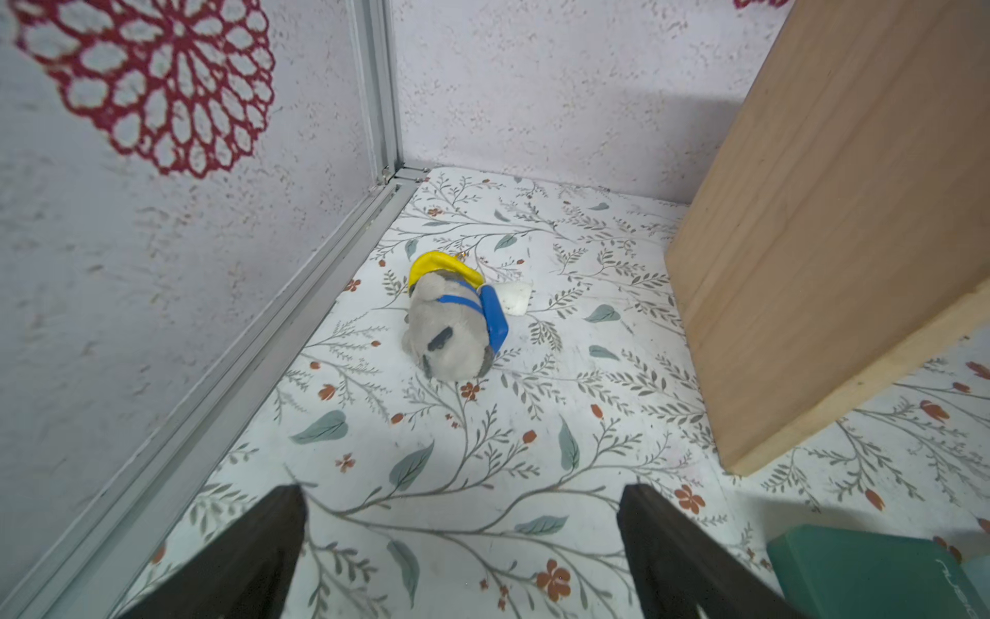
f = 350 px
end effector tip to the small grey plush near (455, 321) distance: 14 centimetres
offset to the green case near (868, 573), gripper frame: 19 centimetres to the right, 9 centimetres down, 3 centimetres forward
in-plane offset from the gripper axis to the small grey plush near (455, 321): 1 centimetre to the left and 2 centimetres down
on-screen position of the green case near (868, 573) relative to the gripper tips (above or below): below
